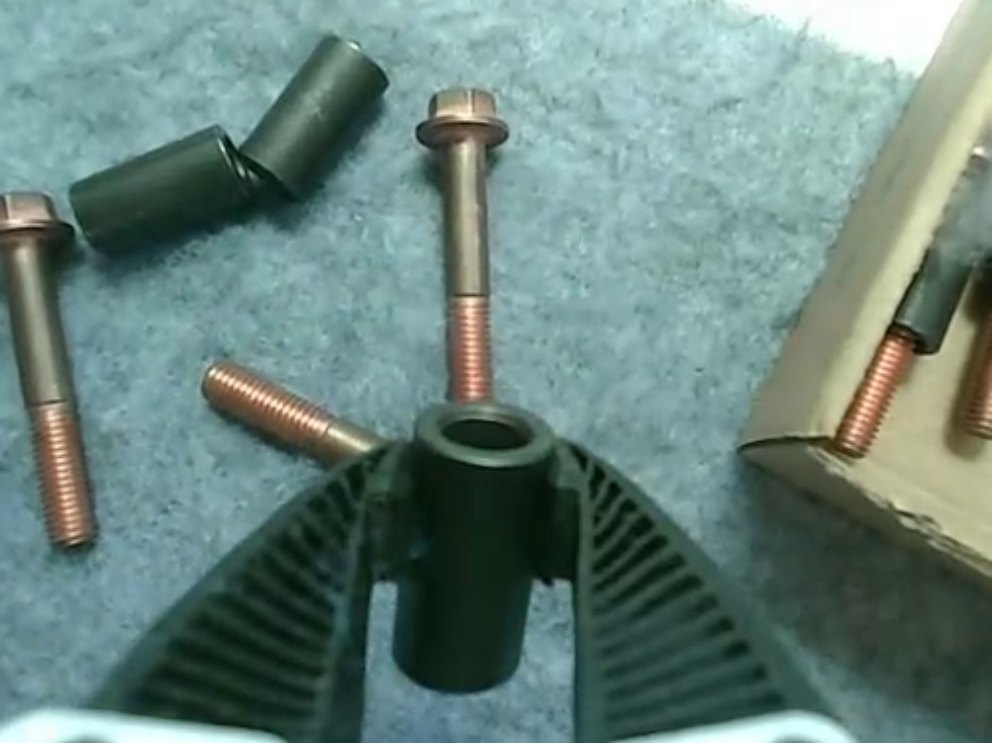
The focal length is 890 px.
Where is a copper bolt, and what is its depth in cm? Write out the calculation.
Location: (18, 230)
Opposite edges: (8, 194), (90, 493)
Size in pixels = sqrt((90 - 8)^2 + (493 - 194)^2) = 310 px
Actual size: about 6.4 cm
Depth = focal length * actual size / size in pixels = 890 * 6.4 / 310 = 18.4 cm
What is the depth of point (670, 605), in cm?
9.3
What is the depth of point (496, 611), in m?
0.12
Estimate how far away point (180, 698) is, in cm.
7.9
